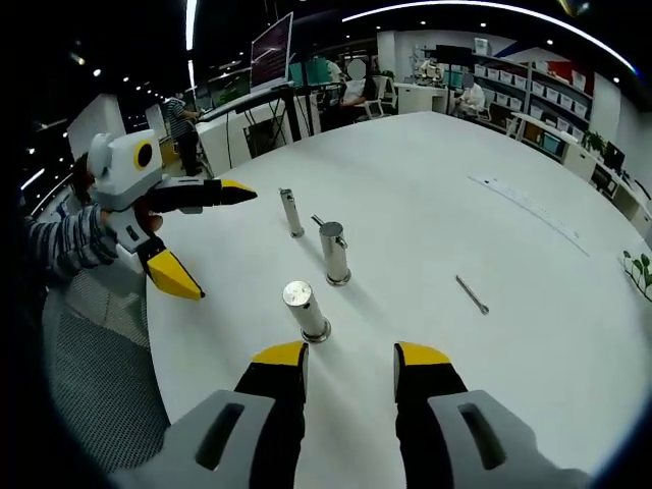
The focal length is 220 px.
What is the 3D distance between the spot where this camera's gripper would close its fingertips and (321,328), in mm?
43

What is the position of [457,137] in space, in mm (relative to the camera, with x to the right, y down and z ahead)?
(373, -352, 536)

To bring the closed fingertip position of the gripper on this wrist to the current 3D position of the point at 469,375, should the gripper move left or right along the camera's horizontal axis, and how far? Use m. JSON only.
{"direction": "right", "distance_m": 0.103}

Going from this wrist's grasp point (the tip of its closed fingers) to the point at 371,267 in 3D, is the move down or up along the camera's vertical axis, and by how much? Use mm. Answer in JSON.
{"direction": "up", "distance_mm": 43}

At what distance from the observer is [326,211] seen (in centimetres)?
30.1

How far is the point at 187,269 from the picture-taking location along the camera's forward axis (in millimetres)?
248

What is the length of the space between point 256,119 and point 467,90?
359.8 centimetres

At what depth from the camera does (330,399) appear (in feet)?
0.447

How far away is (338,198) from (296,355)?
0.264 metres

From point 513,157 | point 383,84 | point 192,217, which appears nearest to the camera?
point 192,217

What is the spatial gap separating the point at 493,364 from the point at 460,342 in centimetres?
4.1

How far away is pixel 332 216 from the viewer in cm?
29.1

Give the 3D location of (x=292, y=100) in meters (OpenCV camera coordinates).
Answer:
(-0.170, -0.547, 0.643)

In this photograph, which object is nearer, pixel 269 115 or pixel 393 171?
pixel 393 171

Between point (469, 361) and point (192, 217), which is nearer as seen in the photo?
point (469, 361)

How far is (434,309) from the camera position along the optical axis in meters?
0.181

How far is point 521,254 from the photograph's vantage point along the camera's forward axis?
8.20 inches

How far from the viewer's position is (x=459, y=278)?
198 mm

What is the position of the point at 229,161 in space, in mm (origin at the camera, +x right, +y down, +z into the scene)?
(-985, -790, 1652)

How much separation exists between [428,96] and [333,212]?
3.605 metres

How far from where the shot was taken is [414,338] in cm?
16.5

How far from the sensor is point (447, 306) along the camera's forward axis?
181 millimetres

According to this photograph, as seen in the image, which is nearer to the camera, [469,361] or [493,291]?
[469,361]

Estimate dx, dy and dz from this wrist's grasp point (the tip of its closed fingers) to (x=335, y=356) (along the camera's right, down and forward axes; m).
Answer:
(-0.007, 0.026, 0.037)

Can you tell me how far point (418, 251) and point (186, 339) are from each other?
27.7cm

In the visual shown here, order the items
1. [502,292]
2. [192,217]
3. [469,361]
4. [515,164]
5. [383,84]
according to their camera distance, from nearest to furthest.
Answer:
[469,361], [502,292], [192,217], [515,164], [383,84]

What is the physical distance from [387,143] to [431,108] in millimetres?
3383
